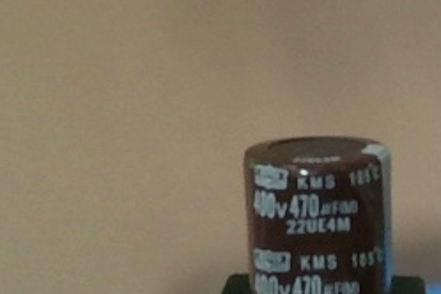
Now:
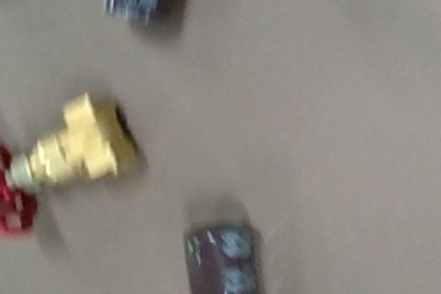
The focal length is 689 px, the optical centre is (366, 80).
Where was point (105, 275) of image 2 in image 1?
out of view
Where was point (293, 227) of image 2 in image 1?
out of view
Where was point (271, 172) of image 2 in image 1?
out of view
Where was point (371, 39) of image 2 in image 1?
out of view
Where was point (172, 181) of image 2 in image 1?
out of view
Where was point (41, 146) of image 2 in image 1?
out of view
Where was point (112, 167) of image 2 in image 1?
out of view
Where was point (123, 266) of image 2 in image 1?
out of view
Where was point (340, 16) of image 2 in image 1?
out of view
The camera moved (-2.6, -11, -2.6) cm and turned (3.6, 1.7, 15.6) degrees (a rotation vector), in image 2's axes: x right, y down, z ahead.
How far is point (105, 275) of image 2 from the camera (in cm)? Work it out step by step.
Same point in image 1: out of view, so can't triangulate
Estimated depth ≈ 34.1 cm
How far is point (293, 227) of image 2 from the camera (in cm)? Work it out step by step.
Same point in image 1: out of view, so can't triangulate
Estimated depth ≈ 32.1 cm
